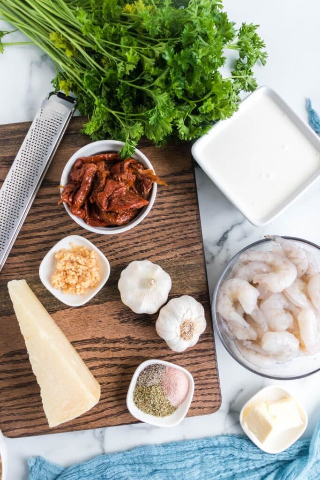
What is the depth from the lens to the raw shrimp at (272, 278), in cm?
63.6
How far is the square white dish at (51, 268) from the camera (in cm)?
65.9
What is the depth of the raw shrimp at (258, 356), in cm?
65.4
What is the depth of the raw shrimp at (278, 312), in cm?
63.7
